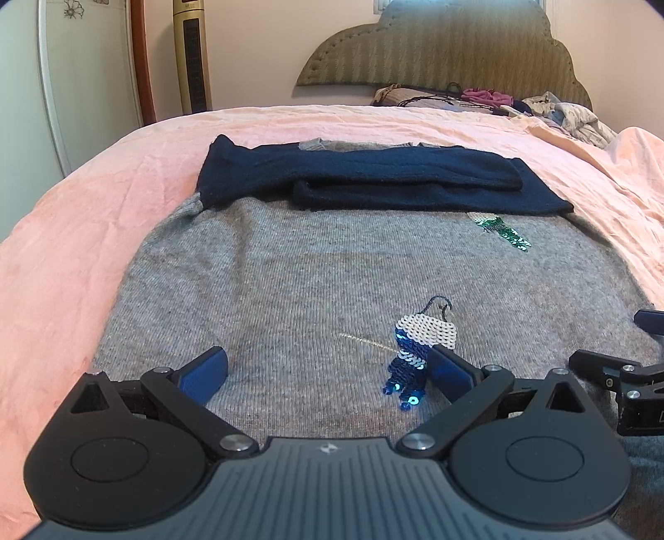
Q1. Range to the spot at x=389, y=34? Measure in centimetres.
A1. around 112.2 cm

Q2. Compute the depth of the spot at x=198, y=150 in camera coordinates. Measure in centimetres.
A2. around 35.6 cm

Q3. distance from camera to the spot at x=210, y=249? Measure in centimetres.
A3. around 19.9 cm

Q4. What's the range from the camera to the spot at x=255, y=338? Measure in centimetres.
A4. around 14.6 cm

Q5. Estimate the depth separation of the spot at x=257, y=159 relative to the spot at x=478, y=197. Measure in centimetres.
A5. around 4.4 cm

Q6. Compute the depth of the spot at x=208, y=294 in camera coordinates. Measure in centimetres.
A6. around 16.8 cm

